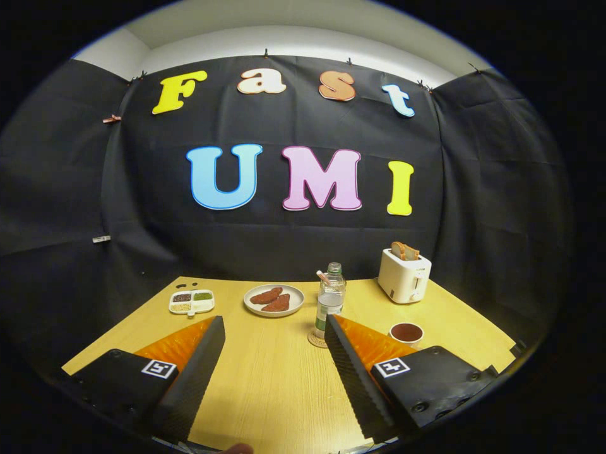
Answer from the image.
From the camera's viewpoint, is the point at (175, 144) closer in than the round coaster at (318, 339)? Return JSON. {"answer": false}
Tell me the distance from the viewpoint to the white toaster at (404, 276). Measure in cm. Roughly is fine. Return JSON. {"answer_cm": 59}
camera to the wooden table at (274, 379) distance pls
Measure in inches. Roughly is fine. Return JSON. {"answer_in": 11}
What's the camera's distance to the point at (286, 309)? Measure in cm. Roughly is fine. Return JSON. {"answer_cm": 59}
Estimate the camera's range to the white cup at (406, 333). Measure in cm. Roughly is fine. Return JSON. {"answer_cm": 36}
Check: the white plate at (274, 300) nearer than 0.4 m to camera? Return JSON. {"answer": false}
